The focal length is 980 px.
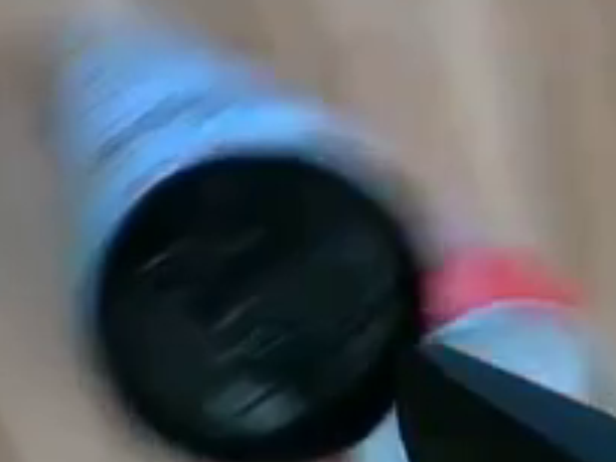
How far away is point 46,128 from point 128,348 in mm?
155

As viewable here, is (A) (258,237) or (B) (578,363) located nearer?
(A) (258,237)

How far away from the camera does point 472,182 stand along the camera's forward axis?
1.109 feet

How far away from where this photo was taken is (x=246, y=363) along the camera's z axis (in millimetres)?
152

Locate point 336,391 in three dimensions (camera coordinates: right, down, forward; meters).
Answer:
(0.004, 0.025, 0.157)

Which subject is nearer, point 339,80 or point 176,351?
point 176,351

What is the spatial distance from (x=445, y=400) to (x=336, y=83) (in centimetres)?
21.9

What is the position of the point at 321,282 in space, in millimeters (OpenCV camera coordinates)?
(1, 8, 152)

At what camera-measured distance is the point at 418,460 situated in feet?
0.351

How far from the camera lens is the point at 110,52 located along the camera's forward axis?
10.91 inches

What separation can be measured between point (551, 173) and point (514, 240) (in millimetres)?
24

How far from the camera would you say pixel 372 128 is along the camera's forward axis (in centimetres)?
32.0

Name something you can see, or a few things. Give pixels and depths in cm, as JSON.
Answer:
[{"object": "white dark-topped can", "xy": [255, 285], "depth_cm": 14.9}]

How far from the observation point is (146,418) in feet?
0.490

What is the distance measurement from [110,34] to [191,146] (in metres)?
0.152

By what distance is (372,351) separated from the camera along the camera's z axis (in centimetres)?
15.7

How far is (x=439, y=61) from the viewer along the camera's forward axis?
1.052 feet
